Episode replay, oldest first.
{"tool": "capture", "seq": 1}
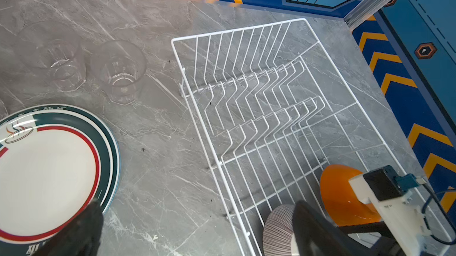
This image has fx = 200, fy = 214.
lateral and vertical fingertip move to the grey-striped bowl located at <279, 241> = Right: 5.0 inches, down: 9.2 inches
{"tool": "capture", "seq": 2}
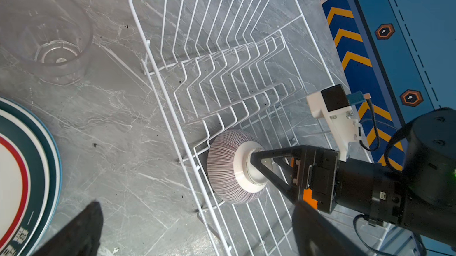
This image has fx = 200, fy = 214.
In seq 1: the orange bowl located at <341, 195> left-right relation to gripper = Right
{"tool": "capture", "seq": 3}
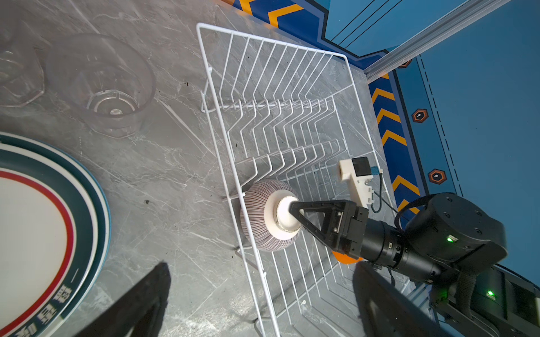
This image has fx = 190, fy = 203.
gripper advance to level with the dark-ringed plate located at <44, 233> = 3.1 inches
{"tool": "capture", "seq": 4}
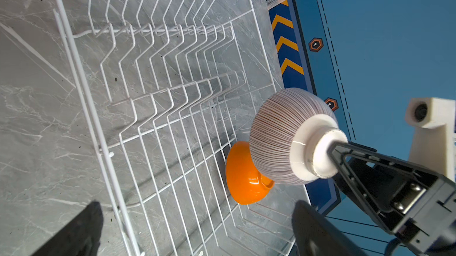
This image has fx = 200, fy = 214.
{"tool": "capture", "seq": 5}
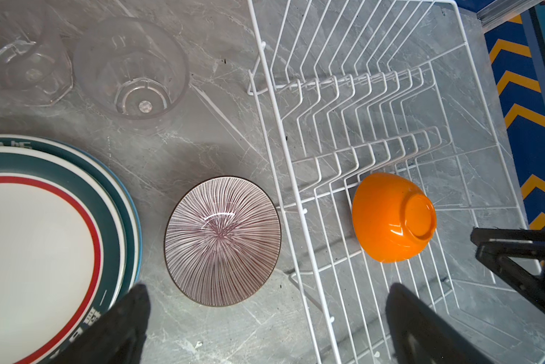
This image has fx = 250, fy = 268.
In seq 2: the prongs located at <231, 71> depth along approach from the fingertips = 13.4 inches
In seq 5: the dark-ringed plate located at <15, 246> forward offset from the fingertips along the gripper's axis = 3.7 inches
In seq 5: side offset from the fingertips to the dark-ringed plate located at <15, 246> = Left: 8.3 inches
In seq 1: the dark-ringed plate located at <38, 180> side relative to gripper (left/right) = Left
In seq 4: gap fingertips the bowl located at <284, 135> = 5.7 inches
